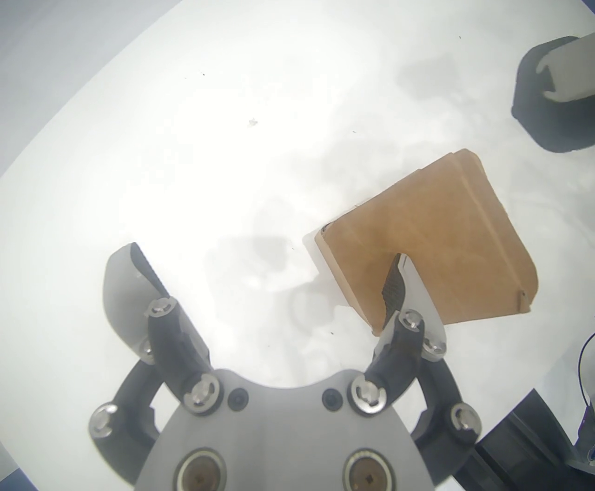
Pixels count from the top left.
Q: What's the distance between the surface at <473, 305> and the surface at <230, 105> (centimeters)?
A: 27.6
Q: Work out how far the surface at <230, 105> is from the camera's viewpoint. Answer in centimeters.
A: 23.8
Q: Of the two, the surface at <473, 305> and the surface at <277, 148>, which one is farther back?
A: surface at <277, 148>
